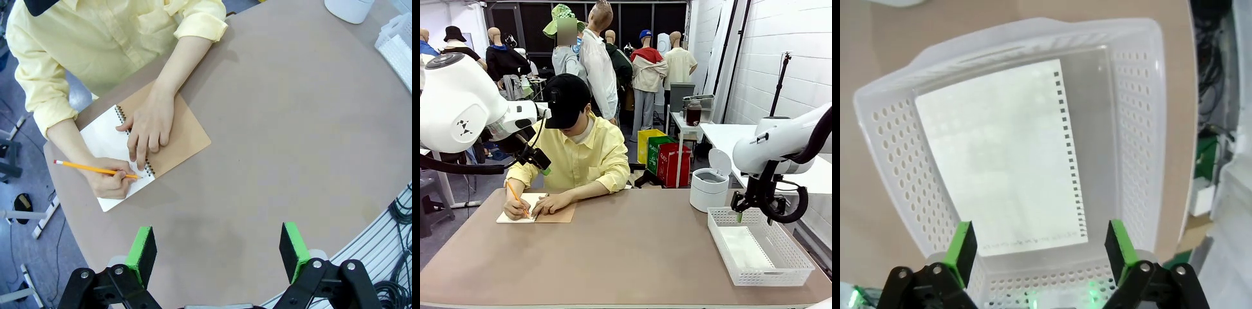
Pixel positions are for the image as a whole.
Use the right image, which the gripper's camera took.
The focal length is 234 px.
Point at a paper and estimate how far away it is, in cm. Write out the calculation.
Location: (1001, 161)
Edge pixels: (940, 173), (1075, 150)
Apparent span = √((1075 − 940)² + (173 − 150)²) = 137 px
True span ≈ 14.0 cm
Depth = focal length × true span ÷ apparent span = 234 × 14.0 ÷ 137 = 23.9 cm
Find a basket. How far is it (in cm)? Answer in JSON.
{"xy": [891, 135], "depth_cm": 16.1}
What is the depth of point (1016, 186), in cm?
24.0
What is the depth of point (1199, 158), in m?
1.071
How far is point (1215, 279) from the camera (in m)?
1.354
